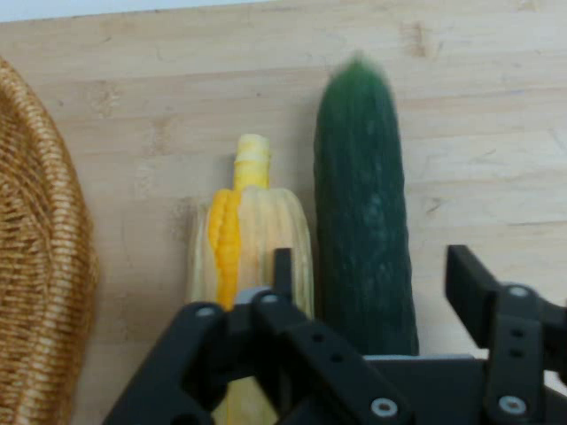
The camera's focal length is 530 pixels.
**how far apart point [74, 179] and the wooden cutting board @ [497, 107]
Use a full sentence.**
As the crow flies, point [74, 179] to the wooden cutting board @ [497, 107] is 208 mm.

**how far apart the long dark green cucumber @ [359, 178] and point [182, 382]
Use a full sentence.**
As the crow flies, the long dark green cucumber @ [359, 178] to point [182, 382] is 126 mm.

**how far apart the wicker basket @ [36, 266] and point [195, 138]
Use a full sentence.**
As the crow flies, the wicker basket @ [36, 266] to point [195, 138] is 101 mm.

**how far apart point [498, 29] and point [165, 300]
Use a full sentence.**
As the crow flies, point [498, 29] to point [165, 300] is 227 mm.

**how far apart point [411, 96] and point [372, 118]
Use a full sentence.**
As the crow flies, point [411, 96] to point [372, 118] is 72 mm.

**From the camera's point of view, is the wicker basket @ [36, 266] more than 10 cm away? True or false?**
true

